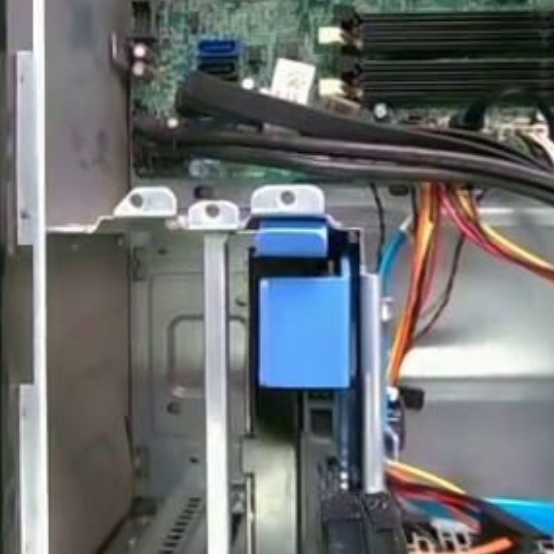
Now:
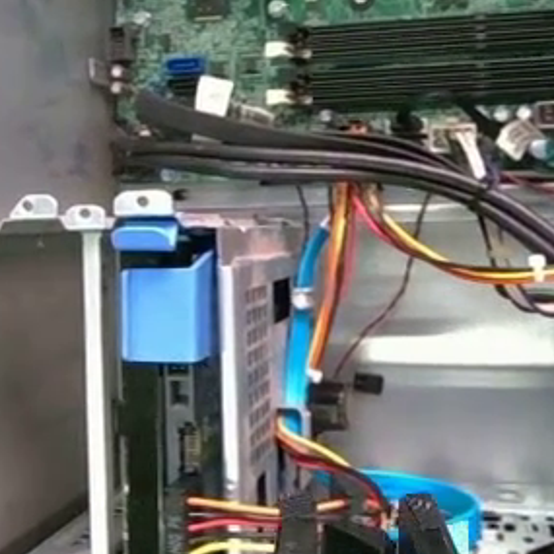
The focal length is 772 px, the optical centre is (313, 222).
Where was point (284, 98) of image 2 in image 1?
[338, 88]
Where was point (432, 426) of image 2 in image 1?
[474, 442]
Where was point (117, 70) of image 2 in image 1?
[141, 50]
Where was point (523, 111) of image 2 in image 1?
out of view
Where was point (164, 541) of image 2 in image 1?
out of view
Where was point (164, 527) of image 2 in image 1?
out of view
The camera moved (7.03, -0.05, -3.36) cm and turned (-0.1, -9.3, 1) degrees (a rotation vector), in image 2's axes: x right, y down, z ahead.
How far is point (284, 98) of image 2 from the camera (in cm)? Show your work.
Same point in image 1: (338, 88)
Lens distortion: small
With the camera's turn undone = (338, 88) rotated by (0.1, 9.3, -1) degrees = (463, 83)
Disparity in x = 463 - 284 = 179 px
Pixels from centre = 463 - 313 = 150 px
Depth = (focal length × move right - pixels from centre × move ahead) / disparity = (772 × 7.03 - 150 × (-3.36)) / 179 = (5427.16 - (-504)) / 179 = 5931.16 / 179 = 33.1 cm
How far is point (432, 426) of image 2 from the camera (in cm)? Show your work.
Same point in image 1: (474, 442)
Lens distortion: small
With the camera's turn undone = (474, 442) rotated by (0.1, 9.3, -1) degrees = (615, 447)
Disparity in x = 615 - 432 = 183 px
Pixels from centre = 615 - 313 = 302 px
Depth = (focal length × move right - pixels from centre × move ahead) / disparity = (772 × 7.03 - 302 × (-3.36)) / 183 = (5427.16 - (-1014.72)) / 183 = 6441.88 / 183 = 35.2 cm
